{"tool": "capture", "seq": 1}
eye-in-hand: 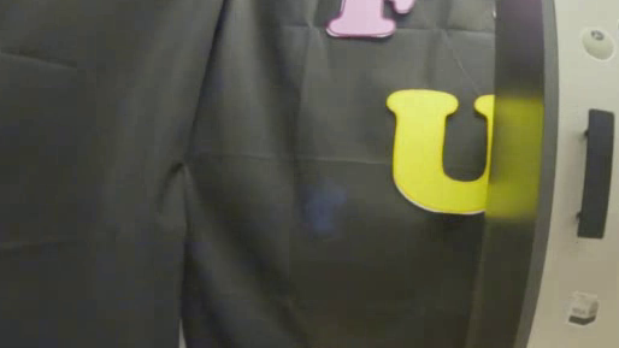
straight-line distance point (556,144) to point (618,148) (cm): 7.5
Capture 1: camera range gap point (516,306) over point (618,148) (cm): 6.2
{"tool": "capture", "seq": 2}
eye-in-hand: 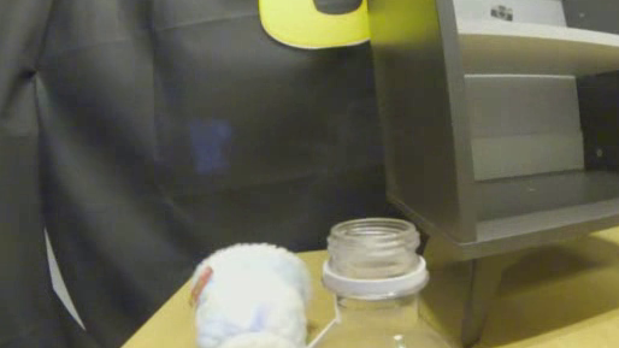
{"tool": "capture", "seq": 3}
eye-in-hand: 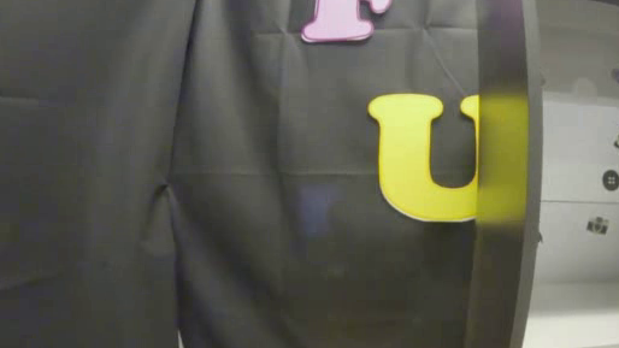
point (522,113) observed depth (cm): 34.8
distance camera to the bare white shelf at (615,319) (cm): 37.0
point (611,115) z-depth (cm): 55.0
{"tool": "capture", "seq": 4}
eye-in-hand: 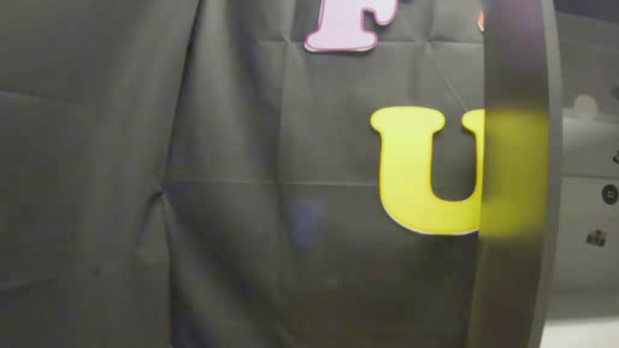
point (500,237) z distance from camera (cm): 50.9
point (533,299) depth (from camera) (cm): 34.6
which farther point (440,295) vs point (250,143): point (250,143)
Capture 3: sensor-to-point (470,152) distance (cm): 78.7
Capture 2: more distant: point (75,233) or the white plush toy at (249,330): point (75,233)
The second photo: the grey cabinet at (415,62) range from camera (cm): 36.1
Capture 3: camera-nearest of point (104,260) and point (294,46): point (104,260)
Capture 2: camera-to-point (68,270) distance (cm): 72.4
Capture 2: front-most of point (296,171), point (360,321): point (360,321)
